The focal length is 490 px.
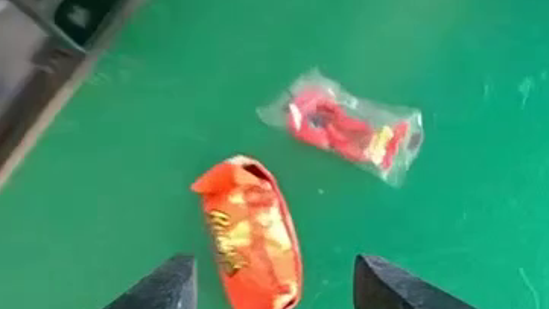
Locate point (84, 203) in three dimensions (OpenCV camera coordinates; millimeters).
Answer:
(-95, 24, 239)

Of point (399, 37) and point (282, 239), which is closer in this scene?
point (282, 239)

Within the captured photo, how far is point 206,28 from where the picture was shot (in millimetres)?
255

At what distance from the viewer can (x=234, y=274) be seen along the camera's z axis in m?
0.22

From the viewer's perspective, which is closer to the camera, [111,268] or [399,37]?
[111,268]

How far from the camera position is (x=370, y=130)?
0.775 feet

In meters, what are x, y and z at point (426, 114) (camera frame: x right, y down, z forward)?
(0.074, -0.019, 0.251)

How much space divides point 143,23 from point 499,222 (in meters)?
0.20

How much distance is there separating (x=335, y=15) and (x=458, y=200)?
109 millimetres

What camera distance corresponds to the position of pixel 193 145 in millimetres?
245

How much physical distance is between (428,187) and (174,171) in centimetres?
12.4

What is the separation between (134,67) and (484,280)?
20.1 cm

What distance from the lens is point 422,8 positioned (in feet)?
0.85

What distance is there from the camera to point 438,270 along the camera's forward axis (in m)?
0.24

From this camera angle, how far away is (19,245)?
9.26 inches

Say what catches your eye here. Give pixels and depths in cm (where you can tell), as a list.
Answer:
- clear wrapper (344,125)
- orange candy (251,244): 22.3 cm

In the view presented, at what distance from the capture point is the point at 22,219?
0.779ft

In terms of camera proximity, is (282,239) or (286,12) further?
(286,12)
